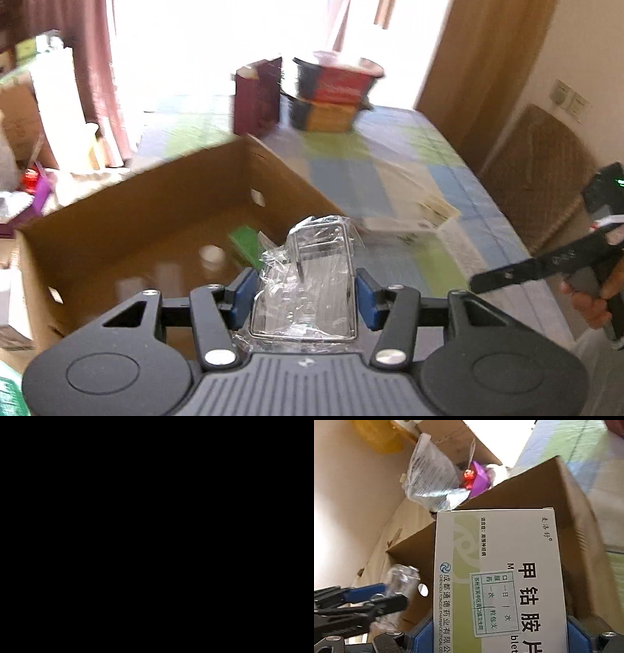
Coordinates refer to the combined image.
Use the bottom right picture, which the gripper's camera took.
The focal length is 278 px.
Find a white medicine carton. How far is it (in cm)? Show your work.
Position in the image: (502, 606)
Endpoints: (433, 608), (565, 605)
Apparent span = √((565 − 433)² + (608 − 605)²) = 132 px
True span ≈ 6.2 cm
Distance from the camera = focal length × true span / apparent span = 278 × 6.2 / 132 = 13.1 cm
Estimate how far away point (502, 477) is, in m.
1.107
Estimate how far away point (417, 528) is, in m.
1.365
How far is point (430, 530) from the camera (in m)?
0.420
